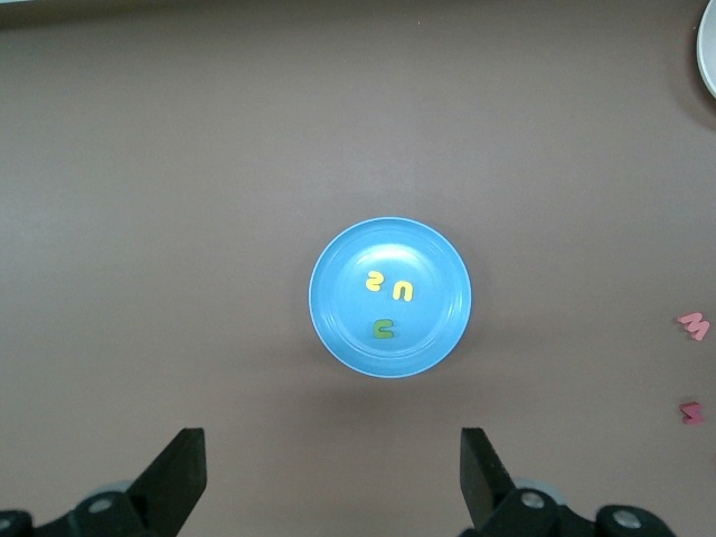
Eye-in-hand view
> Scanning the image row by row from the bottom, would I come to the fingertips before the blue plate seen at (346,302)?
yes
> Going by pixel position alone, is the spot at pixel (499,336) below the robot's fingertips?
no
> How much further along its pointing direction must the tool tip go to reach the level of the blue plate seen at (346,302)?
0.385 m
